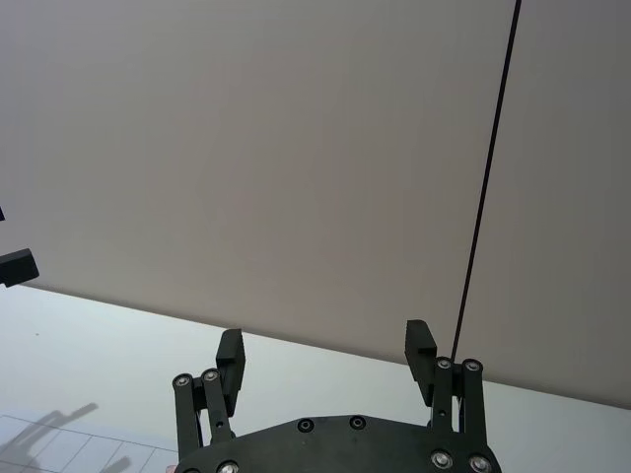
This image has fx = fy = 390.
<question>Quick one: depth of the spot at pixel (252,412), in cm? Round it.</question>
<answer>37</answer>
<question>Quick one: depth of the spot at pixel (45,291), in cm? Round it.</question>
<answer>53</answer>
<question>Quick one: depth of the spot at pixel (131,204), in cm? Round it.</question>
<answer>46</answer>
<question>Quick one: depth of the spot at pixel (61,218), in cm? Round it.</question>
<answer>50</answer>
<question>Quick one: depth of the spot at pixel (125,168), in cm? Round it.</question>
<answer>45</answer>
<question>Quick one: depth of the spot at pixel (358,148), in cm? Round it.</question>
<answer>37</answer>
